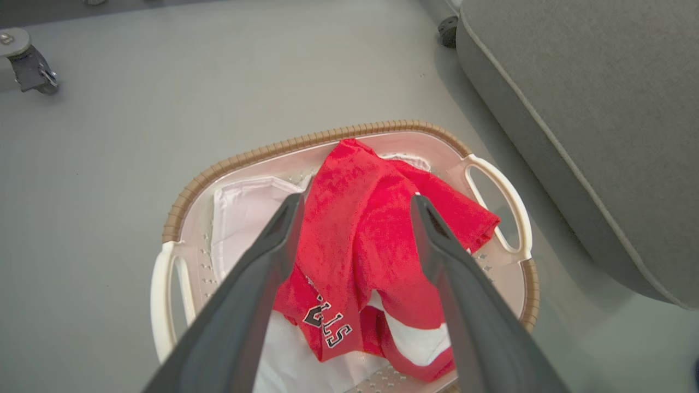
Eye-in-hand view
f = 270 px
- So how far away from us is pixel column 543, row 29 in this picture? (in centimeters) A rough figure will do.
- 33 cm.
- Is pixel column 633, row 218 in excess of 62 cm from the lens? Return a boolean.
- False
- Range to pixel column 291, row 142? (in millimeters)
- 239 mm.
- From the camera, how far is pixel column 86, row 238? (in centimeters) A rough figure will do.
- 30 cm.
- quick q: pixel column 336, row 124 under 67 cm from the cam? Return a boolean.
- True
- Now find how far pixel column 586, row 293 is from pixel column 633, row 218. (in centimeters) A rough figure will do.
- 18 cm.
